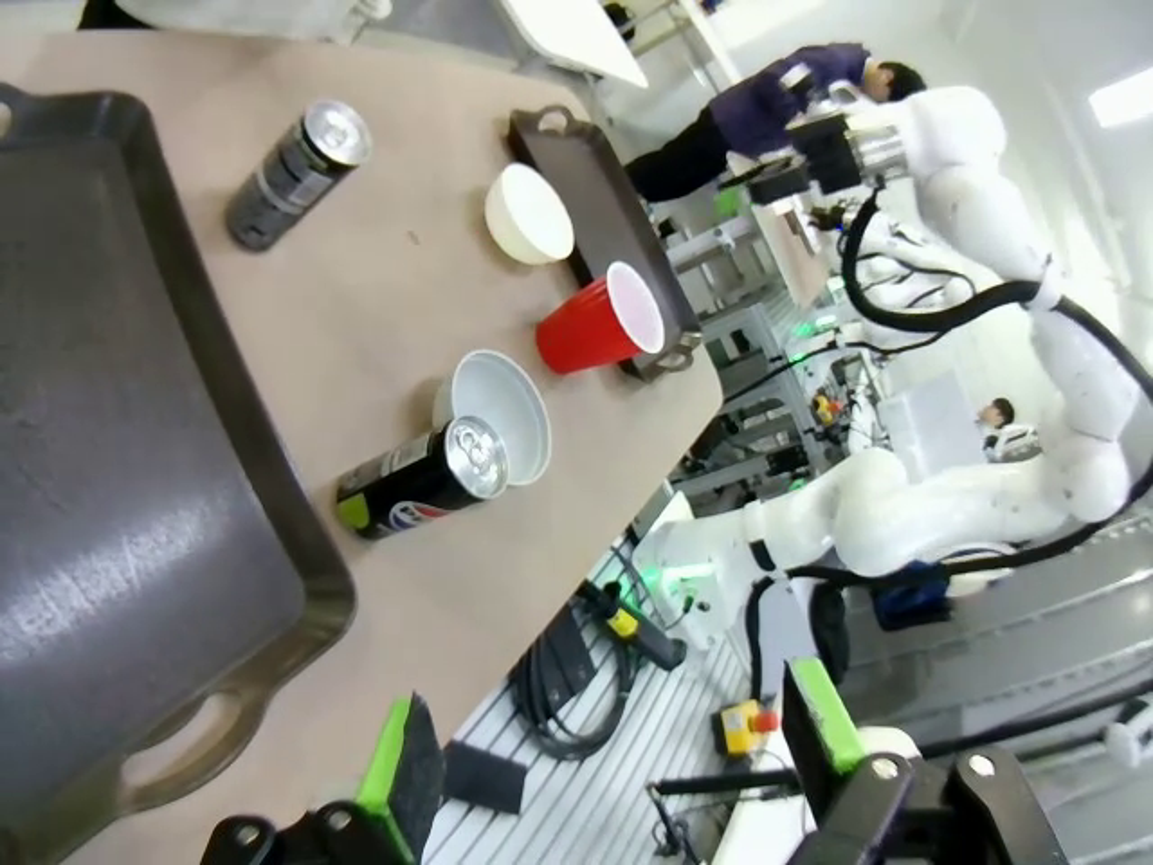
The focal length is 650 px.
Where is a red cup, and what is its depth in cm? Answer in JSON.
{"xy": [609, 323], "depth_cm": 59.8}
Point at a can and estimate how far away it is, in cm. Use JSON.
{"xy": [321, 148], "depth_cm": 33.9}
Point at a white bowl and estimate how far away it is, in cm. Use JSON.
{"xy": [530, 226], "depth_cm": 64.6}
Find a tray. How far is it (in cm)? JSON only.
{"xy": [173, 575], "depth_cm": 31.4}
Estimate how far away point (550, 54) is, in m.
0.974
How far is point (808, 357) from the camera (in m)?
2.294
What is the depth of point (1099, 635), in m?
2.988
